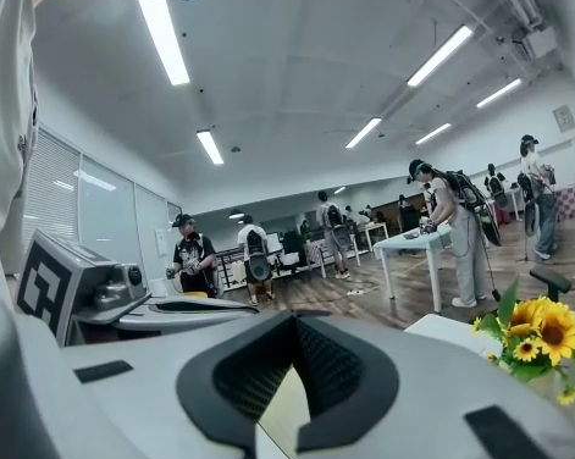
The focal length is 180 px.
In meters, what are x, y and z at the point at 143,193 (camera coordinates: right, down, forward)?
(-2.348, -0.549, 2.527)

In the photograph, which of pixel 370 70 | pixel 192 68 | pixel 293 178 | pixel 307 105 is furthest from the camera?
pixel 293 178

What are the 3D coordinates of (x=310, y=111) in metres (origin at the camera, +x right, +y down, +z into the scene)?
(0.493, -2.561, 3.515)

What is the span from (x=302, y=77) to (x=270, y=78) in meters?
0.557

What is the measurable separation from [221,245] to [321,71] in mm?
4932

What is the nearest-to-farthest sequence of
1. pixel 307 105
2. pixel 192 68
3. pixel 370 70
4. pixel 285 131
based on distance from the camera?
pixel 192 68 → pixel 370 70 → pixel 307 105 → pixel 285 131

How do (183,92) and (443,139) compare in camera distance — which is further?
(443,139)

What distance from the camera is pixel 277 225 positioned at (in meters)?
5.201

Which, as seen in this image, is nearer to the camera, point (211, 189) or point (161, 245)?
point (161, 245)

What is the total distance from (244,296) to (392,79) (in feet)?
17.705

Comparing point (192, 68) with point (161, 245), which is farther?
point (161, 245)

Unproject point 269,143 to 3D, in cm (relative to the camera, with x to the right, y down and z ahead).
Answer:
(-48.7, -222.5, 444.0)

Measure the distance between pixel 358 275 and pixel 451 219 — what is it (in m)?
2.279

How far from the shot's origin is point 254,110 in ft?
10.451

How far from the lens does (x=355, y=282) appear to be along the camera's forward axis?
10.023ft

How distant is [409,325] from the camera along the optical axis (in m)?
1.438

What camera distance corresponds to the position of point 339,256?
345.1 cm

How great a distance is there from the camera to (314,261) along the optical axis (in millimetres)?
4216

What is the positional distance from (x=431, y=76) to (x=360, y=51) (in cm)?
173.6

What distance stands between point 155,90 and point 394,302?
14.711 ft

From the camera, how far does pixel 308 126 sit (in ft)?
13.180

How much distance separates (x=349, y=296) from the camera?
2.595 m

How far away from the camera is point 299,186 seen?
189.99 inches
